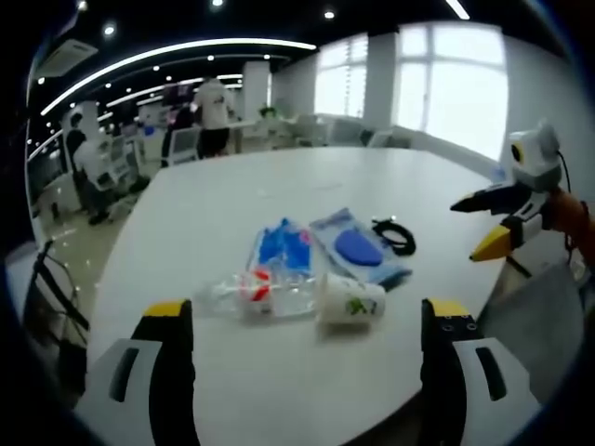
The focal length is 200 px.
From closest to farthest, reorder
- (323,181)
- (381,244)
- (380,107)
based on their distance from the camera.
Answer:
(381,244) < (323,181) < (380,107)

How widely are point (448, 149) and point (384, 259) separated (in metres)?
2.34

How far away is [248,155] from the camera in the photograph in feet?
3.30

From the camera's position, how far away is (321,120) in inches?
108.56

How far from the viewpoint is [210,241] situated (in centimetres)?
38.0

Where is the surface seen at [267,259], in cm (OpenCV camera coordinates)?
(-6.6, 7.1, 33.3)

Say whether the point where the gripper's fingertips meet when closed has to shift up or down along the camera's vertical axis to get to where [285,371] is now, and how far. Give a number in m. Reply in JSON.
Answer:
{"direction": "down", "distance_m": 0.129}

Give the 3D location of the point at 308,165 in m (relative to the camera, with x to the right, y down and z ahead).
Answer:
(0.012, -0.235, 0.860)

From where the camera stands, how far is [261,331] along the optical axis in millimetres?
227

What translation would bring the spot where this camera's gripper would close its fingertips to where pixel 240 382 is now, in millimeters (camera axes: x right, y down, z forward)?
(-73, 139, 36)

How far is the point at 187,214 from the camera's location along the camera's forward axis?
18.33 inches

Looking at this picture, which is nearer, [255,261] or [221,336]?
[221,336]

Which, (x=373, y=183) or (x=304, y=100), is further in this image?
(x=304, y=100)

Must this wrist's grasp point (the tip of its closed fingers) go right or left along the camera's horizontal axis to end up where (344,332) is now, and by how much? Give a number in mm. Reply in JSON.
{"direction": "right", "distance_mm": 55}

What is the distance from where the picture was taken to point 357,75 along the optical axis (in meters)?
2.79

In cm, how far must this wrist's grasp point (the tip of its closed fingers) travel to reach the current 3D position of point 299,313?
15.5

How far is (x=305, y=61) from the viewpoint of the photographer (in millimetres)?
3946

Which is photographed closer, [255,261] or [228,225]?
[255,261]

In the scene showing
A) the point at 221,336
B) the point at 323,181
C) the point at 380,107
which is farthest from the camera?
the point at 380,107

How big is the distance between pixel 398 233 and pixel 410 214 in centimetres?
13.0

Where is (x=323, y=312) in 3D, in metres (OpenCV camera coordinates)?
(0.021, 0.110, 0.213)

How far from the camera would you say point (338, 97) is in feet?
11.13

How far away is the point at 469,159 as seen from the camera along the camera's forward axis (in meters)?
1.58

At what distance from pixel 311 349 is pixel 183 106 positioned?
11.248 feet

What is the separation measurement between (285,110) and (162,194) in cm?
580.6

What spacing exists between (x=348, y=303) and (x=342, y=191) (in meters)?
0.46

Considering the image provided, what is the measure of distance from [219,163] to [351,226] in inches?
29.90
